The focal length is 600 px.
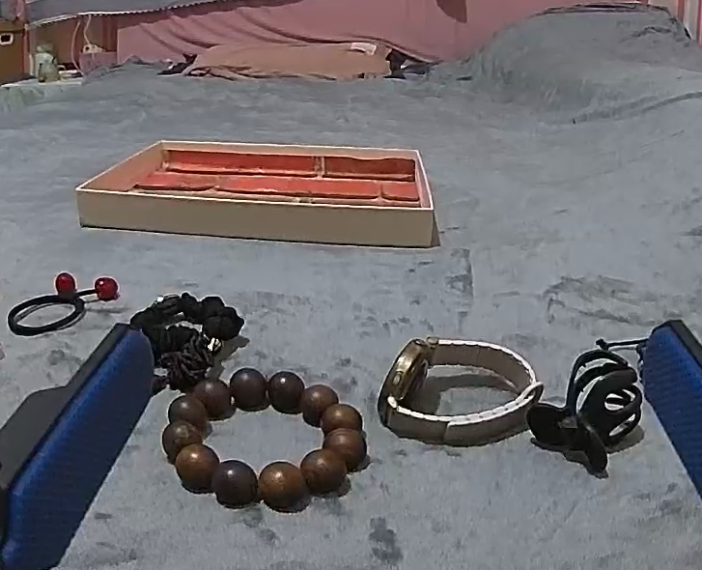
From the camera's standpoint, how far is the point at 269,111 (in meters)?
1.169

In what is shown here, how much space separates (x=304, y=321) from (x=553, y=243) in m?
0.234

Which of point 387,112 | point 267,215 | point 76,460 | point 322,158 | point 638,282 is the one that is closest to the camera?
point 76,460

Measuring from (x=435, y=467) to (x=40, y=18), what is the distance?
7.895 ft

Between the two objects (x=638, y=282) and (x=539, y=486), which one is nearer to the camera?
(x=539, y=486)

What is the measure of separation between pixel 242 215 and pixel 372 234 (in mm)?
113

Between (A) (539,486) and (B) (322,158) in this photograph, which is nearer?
(A) (539,486)

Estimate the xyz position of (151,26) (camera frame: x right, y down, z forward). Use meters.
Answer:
(-0.770, -0.934, 2.004)

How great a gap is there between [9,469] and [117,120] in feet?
3.631

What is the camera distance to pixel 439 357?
1.053ft

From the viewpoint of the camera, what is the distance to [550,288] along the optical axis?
414 millimetres

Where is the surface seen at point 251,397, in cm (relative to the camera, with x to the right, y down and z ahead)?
(-5.1, 5.9, 30.3)

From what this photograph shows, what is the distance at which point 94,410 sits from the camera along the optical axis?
94 millimetres

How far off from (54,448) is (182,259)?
39.8 centimetres

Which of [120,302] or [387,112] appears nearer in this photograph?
[120,302]

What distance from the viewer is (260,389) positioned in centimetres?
30.5

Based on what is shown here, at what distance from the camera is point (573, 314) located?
0.384 metres

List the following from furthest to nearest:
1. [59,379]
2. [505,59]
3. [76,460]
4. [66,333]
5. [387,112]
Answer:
[505,59] > [387,112] > [66,333] > [59,379] > [76,460]

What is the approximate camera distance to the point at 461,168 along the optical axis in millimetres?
770

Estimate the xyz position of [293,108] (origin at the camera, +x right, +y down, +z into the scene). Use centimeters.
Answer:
(-12.3, -36.3, 120.2)

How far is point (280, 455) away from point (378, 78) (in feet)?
5.113

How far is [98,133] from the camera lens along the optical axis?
0.948m

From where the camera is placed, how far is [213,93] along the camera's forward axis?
141.6 cm
